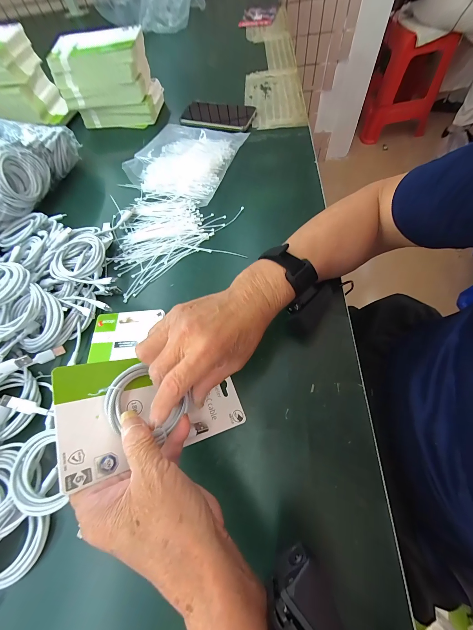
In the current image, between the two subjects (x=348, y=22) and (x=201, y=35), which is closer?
(x=201, y=35)

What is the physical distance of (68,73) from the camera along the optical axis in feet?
1.52

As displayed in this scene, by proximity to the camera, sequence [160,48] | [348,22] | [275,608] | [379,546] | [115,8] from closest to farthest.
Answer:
[275,608] → [379,546] → [115,8] → [160,48] → [348,22]

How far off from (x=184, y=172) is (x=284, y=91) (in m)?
0.31

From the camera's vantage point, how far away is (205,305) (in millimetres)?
244

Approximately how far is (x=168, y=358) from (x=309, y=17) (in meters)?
1.34

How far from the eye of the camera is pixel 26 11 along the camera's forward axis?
83.5 centimetres

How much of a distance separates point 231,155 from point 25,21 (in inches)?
43.43

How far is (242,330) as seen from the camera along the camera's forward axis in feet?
0.77

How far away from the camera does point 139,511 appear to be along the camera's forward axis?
16.6 cm

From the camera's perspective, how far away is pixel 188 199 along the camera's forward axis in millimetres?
436

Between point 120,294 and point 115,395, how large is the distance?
0.662ft

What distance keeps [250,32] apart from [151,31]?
295 millimetres

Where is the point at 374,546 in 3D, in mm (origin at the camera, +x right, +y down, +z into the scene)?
(134, 225, 239)

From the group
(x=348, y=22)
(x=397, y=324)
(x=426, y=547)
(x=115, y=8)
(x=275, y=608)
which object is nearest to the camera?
(x=275, y=608)

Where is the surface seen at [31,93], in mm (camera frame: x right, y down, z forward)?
(-413, -447, 497)

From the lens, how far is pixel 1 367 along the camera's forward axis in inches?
11.51

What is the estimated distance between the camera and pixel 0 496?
0.26m

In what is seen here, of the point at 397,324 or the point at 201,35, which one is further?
the point at 201,35

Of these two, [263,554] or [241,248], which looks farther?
[241,248]

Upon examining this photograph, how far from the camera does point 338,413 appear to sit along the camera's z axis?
0.28 meters

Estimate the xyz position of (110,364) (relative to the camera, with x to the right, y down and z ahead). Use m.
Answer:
(-0.125, 0.049, 0.243)

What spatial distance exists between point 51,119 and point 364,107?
1381 mm
